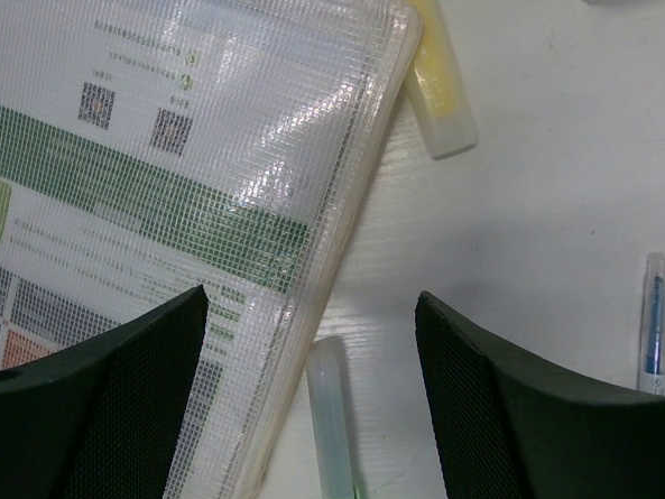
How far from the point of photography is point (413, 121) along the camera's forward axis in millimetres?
214

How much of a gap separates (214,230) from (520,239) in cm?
15.1

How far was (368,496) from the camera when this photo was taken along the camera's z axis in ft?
0.781

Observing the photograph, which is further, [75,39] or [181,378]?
[75,39]

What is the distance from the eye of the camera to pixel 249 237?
221mm

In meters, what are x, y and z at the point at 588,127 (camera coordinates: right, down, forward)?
(0.119, -0.057, 0.203)

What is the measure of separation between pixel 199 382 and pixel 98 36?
189 mm

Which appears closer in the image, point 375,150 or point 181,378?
point 181,378

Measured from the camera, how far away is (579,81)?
0.202m

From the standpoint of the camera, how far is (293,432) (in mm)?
241

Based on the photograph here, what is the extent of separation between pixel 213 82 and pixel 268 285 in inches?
4.09

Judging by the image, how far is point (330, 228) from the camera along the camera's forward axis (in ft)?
0.698

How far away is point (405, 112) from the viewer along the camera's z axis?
0.214m

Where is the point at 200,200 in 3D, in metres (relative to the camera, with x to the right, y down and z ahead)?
(-0.067, -0.025, 0.220)

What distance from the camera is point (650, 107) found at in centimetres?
19.8

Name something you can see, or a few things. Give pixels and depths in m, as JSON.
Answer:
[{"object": "green pen", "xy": [332, 422], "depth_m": 0.222}, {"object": "yellow highlighter", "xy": [434, 74], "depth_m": 0.199}]

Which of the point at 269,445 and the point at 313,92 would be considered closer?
the point at 313,92

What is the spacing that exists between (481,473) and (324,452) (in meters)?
0.152
